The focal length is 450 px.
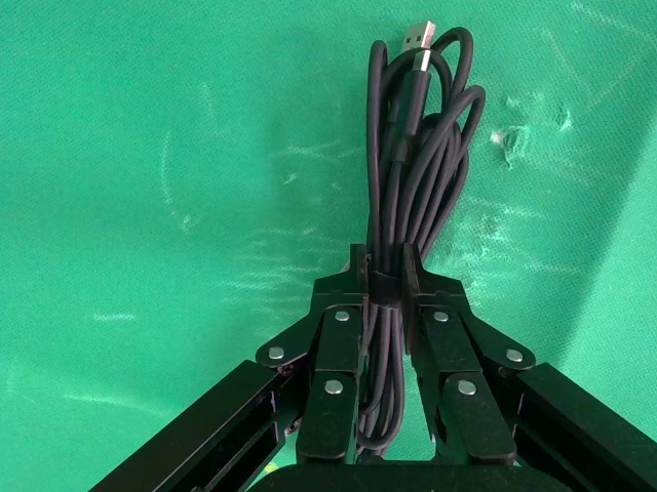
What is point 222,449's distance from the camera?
3.38 inches

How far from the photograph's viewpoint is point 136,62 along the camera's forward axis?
0.612ft

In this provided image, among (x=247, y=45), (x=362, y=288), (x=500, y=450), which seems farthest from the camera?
(x=247, y=45)

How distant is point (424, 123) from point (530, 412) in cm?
10.8

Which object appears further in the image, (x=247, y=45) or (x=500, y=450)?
(x=247, y=45)

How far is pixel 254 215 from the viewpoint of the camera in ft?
0.64

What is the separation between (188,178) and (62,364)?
0.11 meters

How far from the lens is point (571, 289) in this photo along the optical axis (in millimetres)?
189

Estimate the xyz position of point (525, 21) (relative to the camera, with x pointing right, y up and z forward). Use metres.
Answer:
(0.077, 0.089, 0.170)

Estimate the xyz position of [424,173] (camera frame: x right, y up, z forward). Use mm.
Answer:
(35, 26, 159)

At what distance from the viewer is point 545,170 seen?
0.18 meters

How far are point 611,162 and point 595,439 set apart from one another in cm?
14.0

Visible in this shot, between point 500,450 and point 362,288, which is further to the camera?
point 362,288

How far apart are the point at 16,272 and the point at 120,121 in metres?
0.09

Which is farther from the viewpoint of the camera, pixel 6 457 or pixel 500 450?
pixel 6 457

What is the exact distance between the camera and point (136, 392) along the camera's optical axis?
0.22 meters

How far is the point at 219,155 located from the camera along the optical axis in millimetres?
191

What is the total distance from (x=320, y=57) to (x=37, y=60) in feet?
0.38

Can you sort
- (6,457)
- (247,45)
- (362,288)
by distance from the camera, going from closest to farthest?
(362,288) < (247,45) < (6,457)

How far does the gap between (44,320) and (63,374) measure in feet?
0.09

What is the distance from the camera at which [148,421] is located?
219 millimetres

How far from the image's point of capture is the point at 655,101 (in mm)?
171

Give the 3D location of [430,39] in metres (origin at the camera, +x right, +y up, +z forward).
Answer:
(0.038, 0.076, 0.162)
